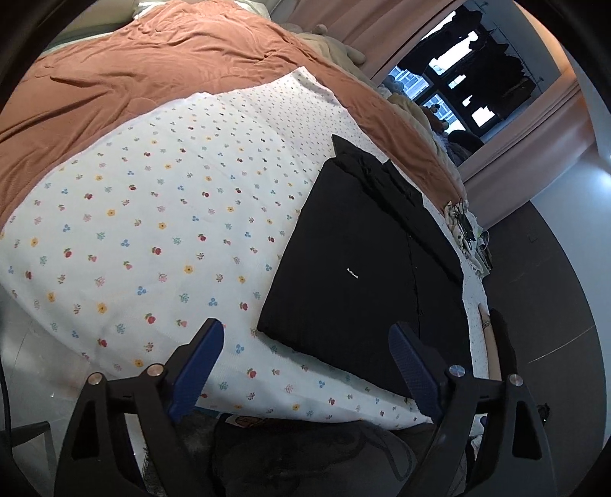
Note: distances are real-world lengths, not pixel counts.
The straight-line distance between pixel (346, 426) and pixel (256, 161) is 341mm.
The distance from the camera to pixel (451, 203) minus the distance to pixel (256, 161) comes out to 701mm.
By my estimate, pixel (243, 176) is 275mm from the camera.
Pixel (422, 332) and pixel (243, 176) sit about 344mm from each other.
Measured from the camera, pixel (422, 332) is 328mm away.
